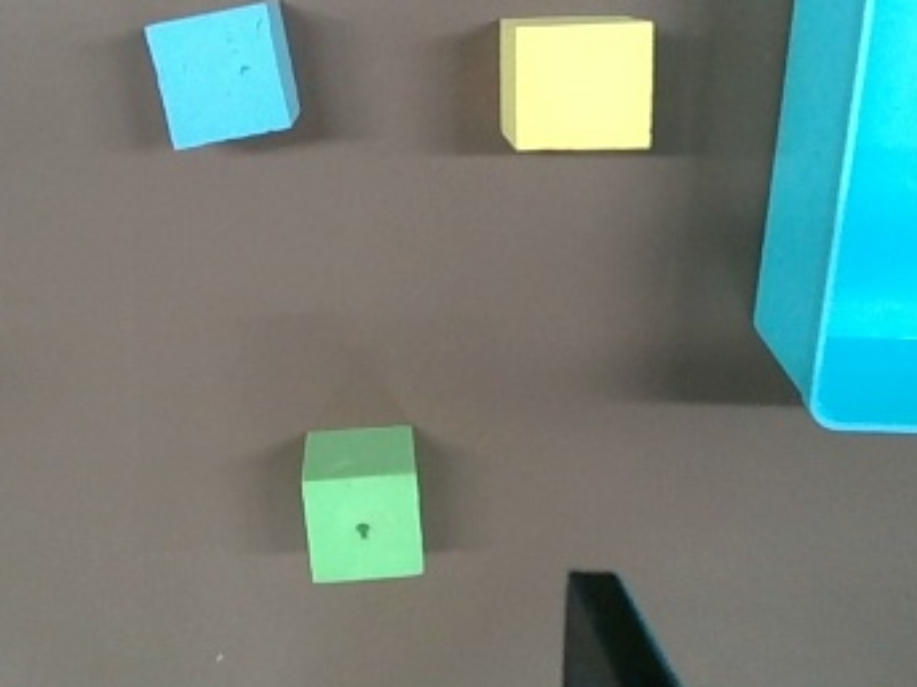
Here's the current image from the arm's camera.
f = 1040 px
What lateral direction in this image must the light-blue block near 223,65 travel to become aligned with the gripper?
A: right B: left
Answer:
A
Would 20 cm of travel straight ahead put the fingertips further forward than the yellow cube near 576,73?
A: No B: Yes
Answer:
A
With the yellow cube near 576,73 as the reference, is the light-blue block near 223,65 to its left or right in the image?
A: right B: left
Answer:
B
